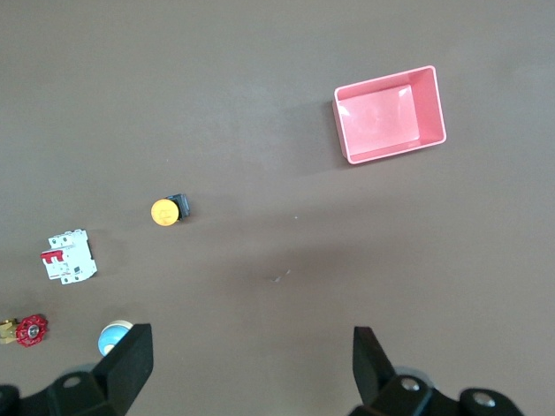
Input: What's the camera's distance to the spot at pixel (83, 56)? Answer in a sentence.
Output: The photo places the spot at pixel (83, 56) at a depth of 20.9 inches.
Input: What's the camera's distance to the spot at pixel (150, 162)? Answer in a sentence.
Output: The photo places the spot at pixel (150, 162) at a depth of 21.9 inches.
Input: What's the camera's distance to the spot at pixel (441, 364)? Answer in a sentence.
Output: The photo places the spot at pixel (441, 364) at a depth of 23.9 inches.
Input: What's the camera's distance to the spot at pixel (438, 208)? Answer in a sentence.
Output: The photo places the spot at pixel (438, 208) at a depth of 22.4 inches.
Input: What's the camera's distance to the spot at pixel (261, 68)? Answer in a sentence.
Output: The photo places the spot at pixel (261, 68) at a depth of 21.1 inches.
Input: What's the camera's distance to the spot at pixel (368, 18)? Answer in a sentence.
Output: The photo places the spot at pixel (368, 18) at a depth of 20.7 inches.
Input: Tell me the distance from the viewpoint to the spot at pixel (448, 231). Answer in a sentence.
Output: Along the camera's viewing axis, the spot at pixel (448, 231) is 22.6 inches out.
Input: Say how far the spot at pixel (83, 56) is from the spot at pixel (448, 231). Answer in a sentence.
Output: The direct distance between the spot at pixel (83, 56) and the spot at pixel (448, 231) works out to 25.8 inches.
